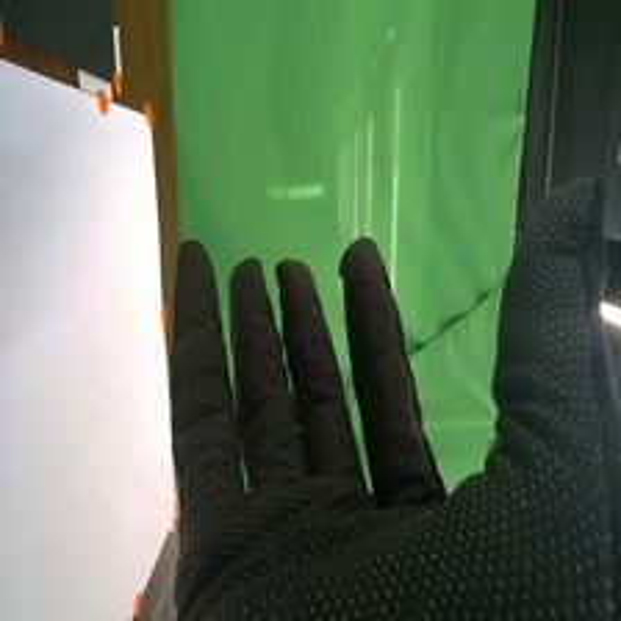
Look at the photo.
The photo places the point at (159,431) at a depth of 0.392 m.
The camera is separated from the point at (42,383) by 0.223 m.
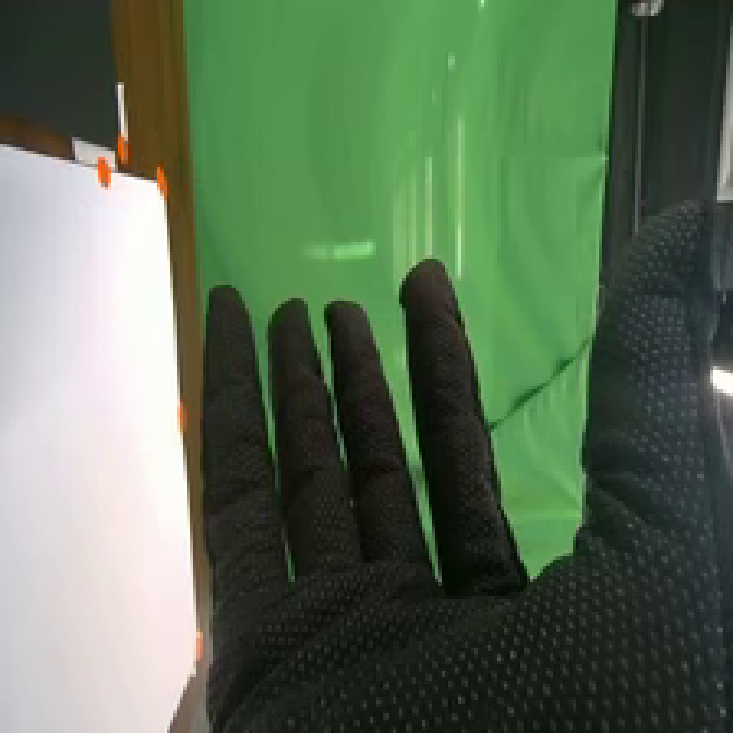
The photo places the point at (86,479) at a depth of 0.264 m.
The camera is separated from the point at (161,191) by 0.372 m.
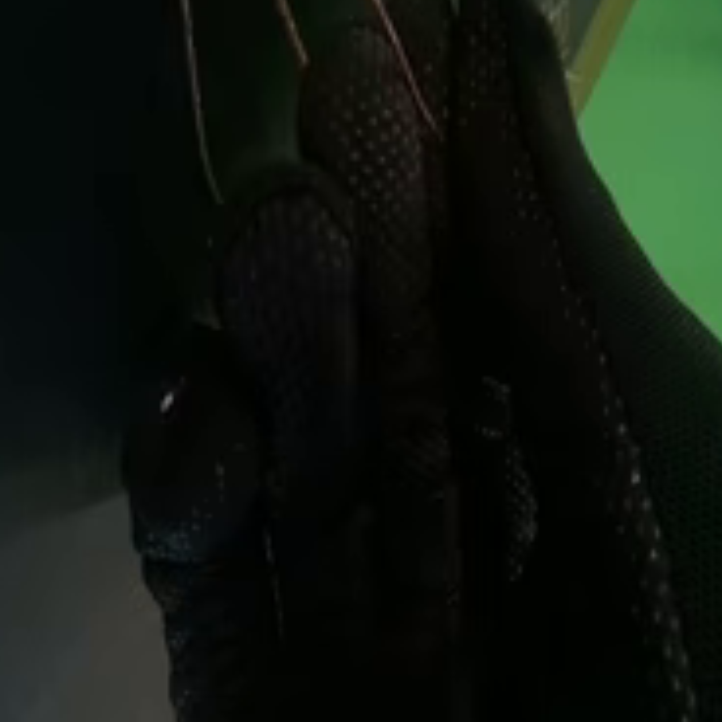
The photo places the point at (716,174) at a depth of 0.916 m.
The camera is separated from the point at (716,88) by 0.916 m.
